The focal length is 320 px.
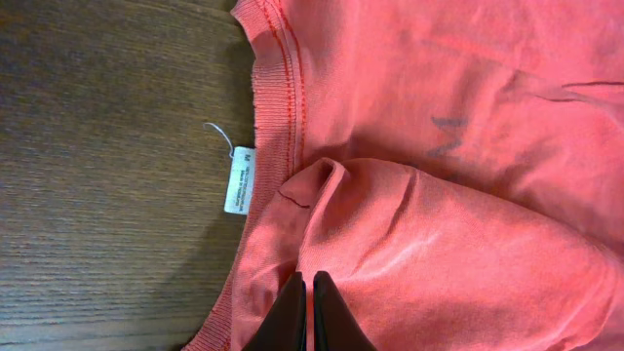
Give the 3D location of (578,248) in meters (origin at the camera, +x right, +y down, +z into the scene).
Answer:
(0.167, 0.045, 0.197)

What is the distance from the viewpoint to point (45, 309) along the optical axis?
0.449ft

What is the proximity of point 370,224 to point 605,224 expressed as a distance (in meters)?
0.207

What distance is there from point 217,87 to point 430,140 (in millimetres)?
121

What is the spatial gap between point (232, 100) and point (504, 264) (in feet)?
0.585

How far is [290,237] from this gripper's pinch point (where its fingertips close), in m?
0.051

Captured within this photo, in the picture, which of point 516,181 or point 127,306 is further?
point 516,181

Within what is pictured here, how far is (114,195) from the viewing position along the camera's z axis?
0.141 meters

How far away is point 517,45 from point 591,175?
4.37 inches

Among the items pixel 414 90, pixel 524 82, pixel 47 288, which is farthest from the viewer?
pixel 524 82

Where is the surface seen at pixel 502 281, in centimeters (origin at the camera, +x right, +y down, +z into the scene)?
(11.4, 6.3, 18.8)

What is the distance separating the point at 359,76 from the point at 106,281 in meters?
0.157

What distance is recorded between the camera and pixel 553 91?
0.681ft

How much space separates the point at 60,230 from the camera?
13.6 cm

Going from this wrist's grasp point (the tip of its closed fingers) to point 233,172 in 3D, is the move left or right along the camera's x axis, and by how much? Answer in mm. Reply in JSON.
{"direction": "left", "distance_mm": 38}

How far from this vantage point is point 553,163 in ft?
0.692

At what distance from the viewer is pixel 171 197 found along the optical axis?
14.8 centimetres

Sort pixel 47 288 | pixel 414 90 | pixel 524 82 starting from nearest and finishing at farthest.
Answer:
pixel 47 288
pixel 414 90
pixel 524 82

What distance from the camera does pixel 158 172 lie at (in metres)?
0.145

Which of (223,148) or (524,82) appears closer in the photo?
(223,148)

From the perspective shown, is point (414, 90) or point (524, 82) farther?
point (524, 82)

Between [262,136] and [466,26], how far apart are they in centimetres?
13.7

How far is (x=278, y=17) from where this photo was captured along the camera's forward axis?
15.0 centimetres

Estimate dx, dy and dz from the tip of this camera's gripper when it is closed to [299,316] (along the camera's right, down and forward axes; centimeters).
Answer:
(-0.2, -0.3, -2.7)

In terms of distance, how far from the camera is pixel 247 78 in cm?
15.3

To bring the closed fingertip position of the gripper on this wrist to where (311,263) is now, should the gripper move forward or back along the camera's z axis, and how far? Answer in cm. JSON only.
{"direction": "forward", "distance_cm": 4.5}

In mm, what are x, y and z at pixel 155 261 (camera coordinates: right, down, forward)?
(-74, 40, 148)
